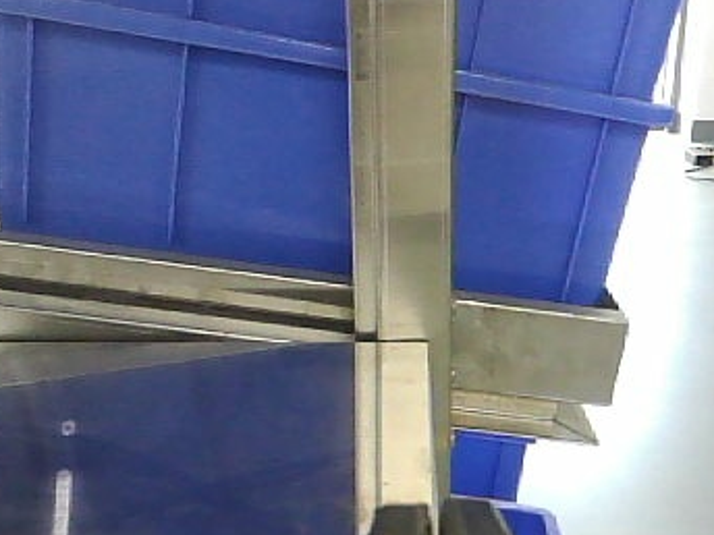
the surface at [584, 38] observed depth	0.701 metres
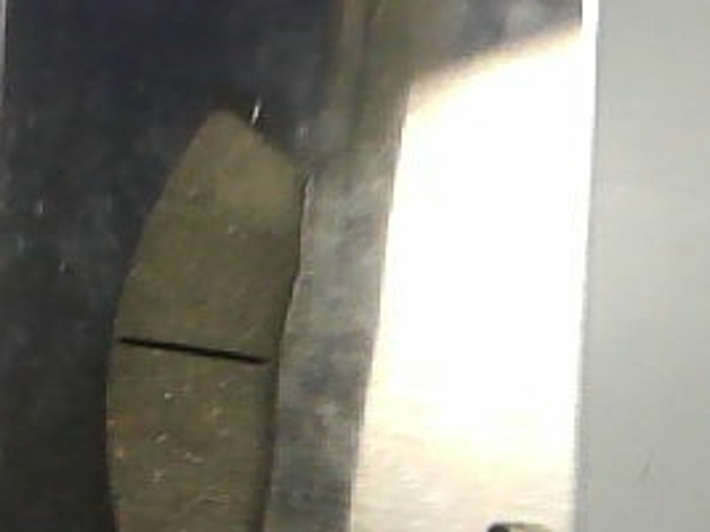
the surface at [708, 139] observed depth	1.108 metres
